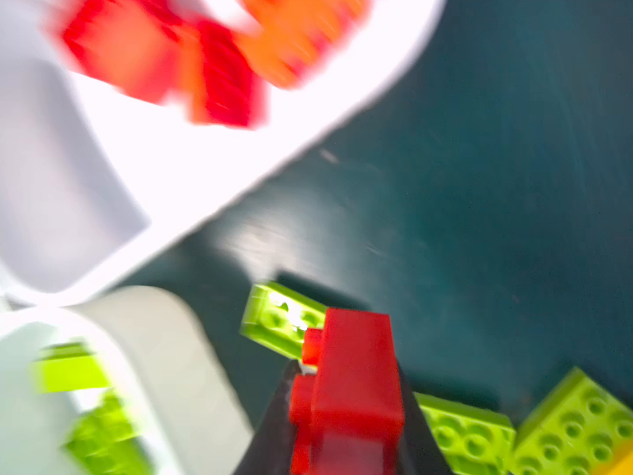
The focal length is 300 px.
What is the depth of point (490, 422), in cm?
15.9
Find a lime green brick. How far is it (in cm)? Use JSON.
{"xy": [283, 314], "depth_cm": 17.9}
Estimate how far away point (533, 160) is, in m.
0.155
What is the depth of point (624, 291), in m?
0.152
